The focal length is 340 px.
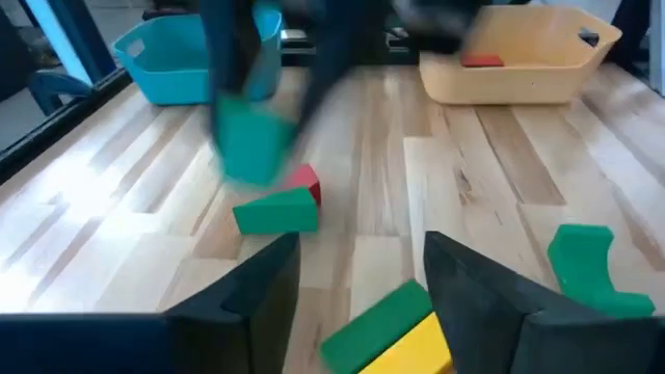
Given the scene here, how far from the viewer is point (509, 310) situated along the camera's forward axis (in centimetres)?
6.3

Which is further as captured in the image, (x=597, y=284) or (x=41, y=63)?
(x=41, y=63)

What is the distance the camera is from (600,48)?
349mm

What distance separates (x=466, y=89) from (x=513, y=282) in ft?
1.21

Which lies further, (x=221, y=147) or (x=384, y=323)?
(x=384, y=323)

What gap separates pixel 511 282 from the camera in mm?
71

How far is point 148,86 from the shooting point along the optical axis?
0.43m

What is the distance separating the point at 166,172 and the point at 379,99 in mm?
270

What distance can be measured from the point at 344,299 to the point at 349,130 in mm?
215

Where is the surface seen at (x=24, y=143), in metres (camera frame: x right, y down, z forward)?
(-0.344, -0.051, 0.370)

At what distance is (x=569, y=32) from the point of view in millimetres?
431

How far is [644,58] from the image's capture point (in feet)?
1.53

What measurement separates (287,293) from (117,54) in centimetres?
45.4

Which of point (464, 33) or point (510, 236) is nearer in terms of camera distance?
point (464, 33)

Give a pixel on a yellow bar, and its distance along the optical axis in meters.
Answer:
(413,350), 0.185 meters

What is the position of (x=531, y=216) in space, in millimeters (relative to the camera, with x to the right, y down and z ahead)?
(160, 22, 272)

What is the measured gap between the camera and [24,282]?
25.1 cm

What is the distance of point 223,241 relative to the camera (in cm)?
27.1
